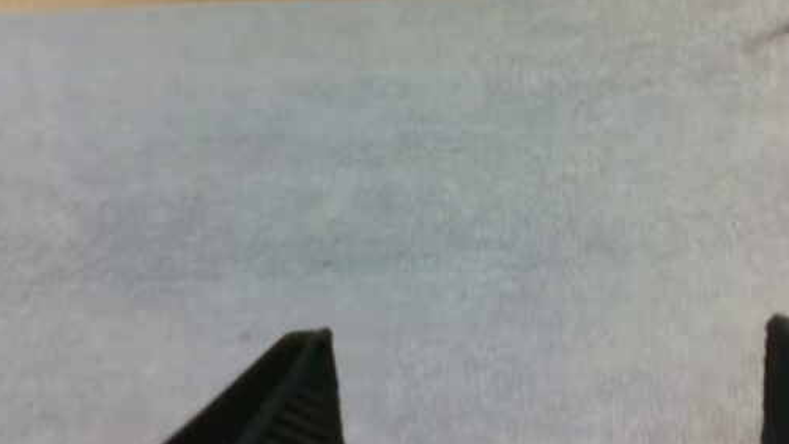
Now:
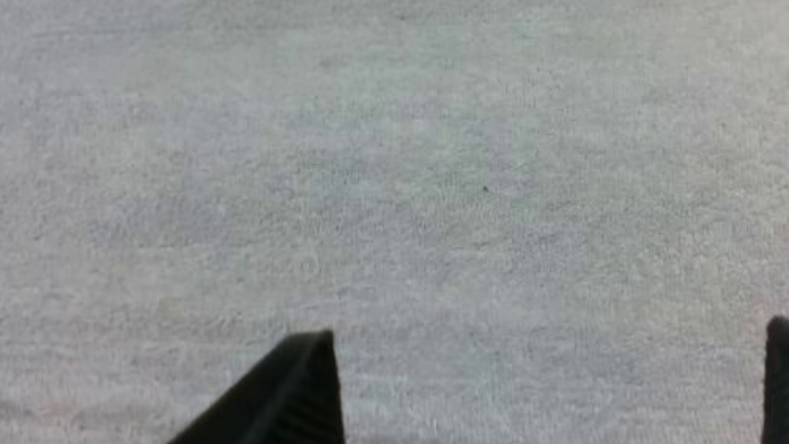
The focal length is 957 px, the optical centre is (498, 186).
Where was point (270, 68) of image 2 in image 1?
[180, 348]
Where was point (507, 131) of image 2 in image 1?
out of view
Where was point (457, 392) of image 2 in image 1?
out of view
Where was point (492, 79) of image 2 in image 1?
[431, 366]
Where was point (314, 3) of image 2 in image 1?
[224, 242]
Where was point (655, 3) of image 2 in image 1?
[605, 249]
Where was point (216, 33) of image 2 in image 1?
[115, 291]
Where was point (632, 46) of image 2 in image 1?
[582, 316]
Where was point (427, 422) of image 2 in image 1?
out of view
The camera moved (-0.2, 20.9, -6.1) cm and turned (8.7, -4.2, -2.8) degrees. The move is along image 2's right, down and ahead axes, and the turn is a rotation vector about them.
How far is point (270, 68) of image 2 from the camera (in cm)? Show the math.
Same point in image 1: (180, 348)
Lens distortion: small
Corrected for the turn = (180, 348) rotated by (-8.7, 4.2, 2.8) degrees = (235, 483)
Shift in y = 483 - 68 = 415 px
Pixels from centre = 483 - 186 = 297 px
Depth = (focal length * move down - pixels from centre * move ahead) / shift = (957 * 20.9 - 297 * (-6.1)) / 415 = (20001.3 - (-1811.7)) / 415 = 21813 / 415 = 52.6 cm
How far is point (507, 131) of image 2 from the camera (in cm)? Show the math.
Same point in image 1: out of view, so can't triangulate
Depth by eye ~ 46.9 cm
